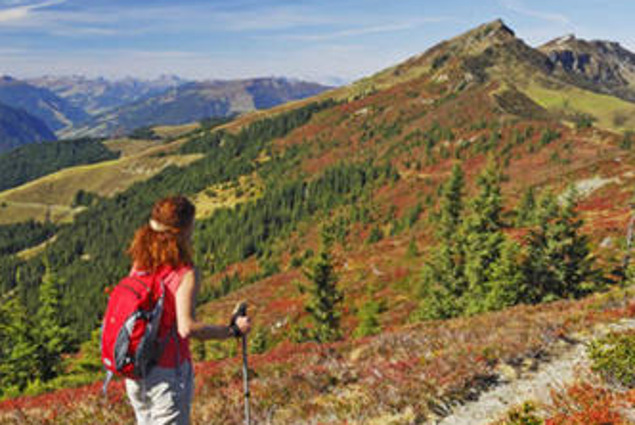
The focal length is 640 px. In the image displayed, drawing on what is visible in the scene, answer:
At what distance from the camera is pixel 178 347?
5.72 meters

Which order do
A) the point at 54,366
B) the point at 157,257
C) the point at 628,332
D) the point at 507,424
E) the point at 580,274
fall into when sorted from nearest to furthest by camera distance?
the point at 157,257 < the point at 507,424 < the point at 628,332 < the point at 54,366 < the point at 580,274

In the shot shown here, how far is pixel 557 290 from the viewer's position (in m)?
45.7

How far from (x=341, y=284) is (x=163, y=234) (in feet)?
245

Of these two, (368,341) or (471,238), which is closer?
(368,341)

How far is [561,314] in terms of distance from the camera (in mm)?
22029

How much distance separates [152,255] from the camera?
5.65 m

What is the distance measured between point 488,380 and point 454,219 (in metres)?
51.6

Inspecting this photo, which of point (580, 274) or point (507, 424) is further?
point (580, 274)

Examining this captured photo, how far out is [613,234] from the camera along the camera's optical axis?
7321 centimetres

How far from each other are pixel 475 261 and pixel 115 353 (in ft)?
147

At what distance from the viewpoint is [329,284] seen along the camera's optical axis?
164ft

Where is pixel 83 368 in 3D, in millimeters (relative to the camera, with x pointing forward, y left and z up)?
(35982, 14368, -9620)

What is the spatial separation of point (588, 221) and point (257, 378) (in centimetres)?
7431

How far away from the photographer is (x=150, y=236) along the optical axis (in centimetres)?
573

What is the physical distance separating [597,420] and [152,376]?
579 cm

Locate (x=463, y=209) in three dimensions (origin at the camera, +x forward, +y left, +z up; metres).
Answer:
(71.43, -13.79, -0.20)

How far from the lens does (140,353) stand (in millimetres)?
5452

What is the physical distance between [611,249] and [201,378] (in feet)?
199

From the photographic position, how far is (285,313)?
66.5m

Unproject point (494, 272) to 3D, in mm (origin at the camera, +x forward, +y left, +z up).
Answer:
(44867, -10582, -4217)

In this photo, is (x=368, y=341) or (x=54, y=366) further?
(x=54, y=366)

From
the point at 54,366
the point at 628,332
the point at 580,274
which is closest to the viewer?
the point at 628,332
